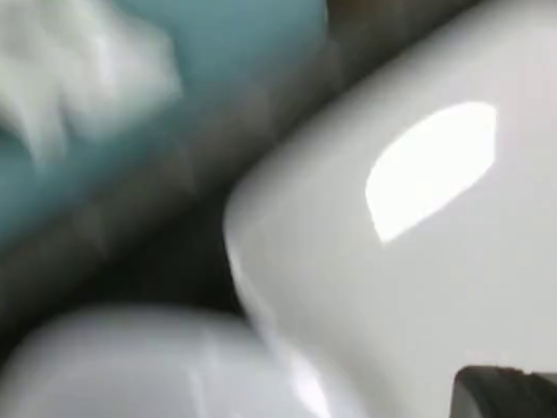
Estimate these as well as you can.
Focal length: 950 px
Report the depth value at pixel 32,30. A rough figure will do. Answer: 35 cm
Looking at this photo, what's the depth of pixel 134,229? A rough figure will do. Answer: 33 cm
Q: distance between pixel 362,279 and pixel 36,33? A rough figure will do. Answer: 15 cm
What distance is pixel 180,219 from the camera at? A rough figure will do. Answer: 33 cm
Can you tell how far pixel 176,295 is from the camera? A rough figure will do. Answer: 32 cm
